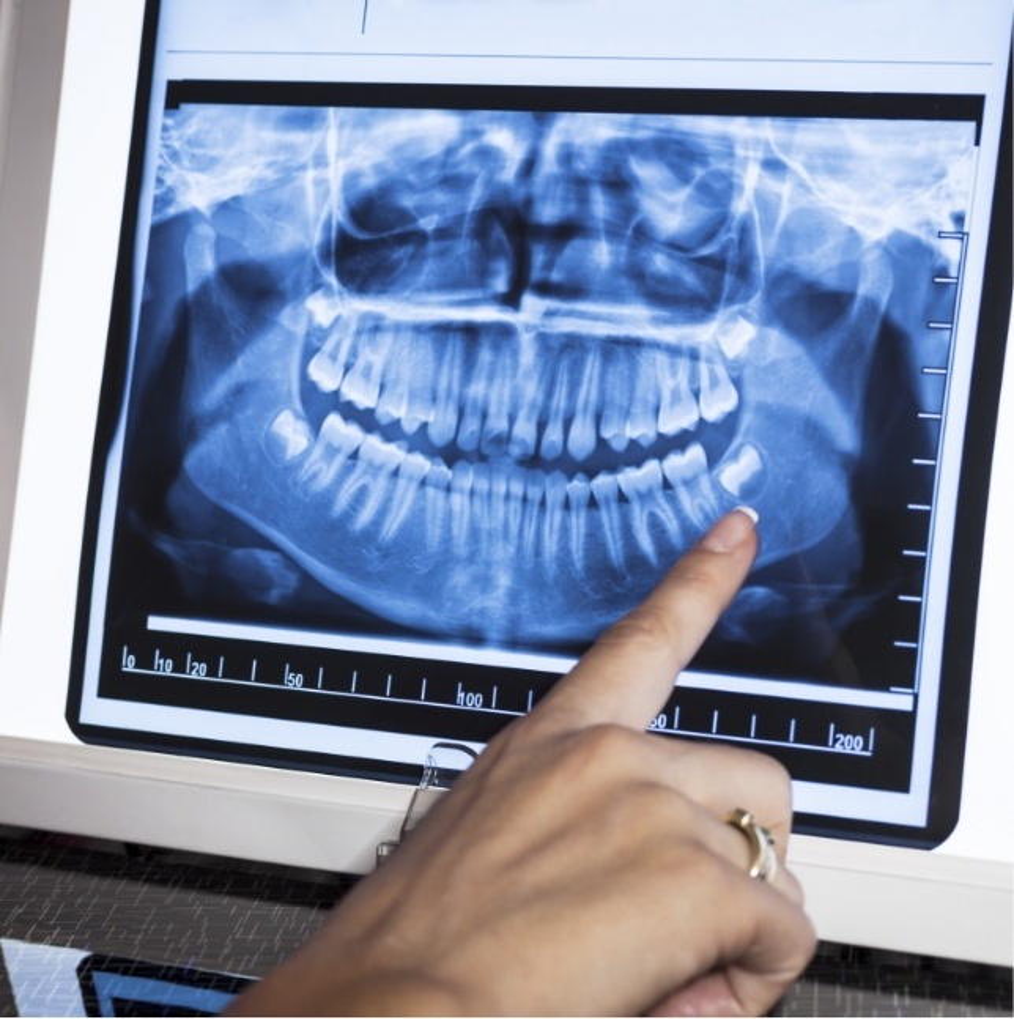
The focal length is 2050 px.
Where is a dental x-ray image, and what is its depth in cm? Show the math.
Pixel: (542, 370)
Endpoints: (133, 377), (945, 364)
Size in the image = √((945 - 133)² + (377 - 364)²) = 812 px
True size ≈ 24.2 cm
Depth = focal length × true size / size in the image = 2050 × 24.2 / 812 = 61.1 cm
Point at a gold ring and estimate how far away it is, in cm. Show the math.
Pixel: (756, 844)
Endpoints: (739, 807), (772, 879)
Size in the image = √((772 - 739)² + (879 - 807)²) = 79 px
True size ≈ 1.7 cm
Depth = focal length × true size / size in the image = 2050 × 1.7 / 79 = 44.1 cm
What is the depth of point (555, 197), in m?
0.61
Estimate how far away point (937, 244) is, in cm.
57.8
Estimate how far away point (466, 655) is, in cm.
60.6
